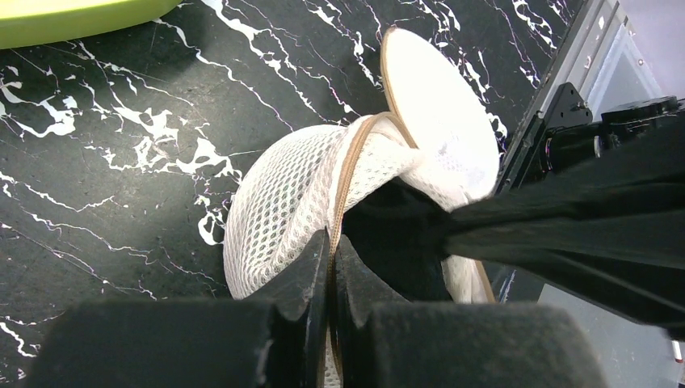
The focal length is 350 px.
In the photo, is the lime-green plastic basin at [39, 22] further right or further left than the laundry bag at [326, 177]?
A. right
B. left
B. left
With respect to the picture, does the laundry bag at [326, 177] head down or up to reach the lime-green plastic basin at [39, 22]?
A. down
B. up
B. up
Along the gripper's pointing axis, does a displacement of 2 in leave the fingertips short of the plane level with the lime-green plastic basin at [39, 22]?
A. No
B. Yes
B. Yes
